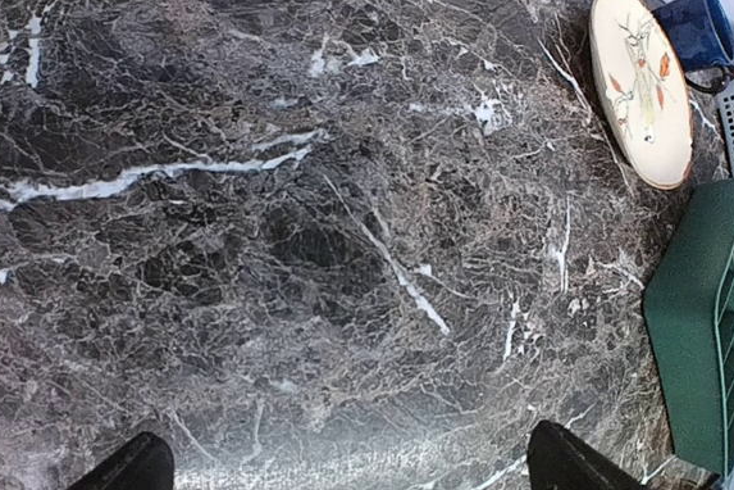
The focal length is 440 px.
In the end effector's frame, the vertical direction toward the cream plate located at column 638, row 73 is up.
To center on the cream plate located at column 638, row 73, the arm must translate right.
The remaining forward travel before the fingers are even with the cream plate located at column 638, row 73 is 12.4 inches.
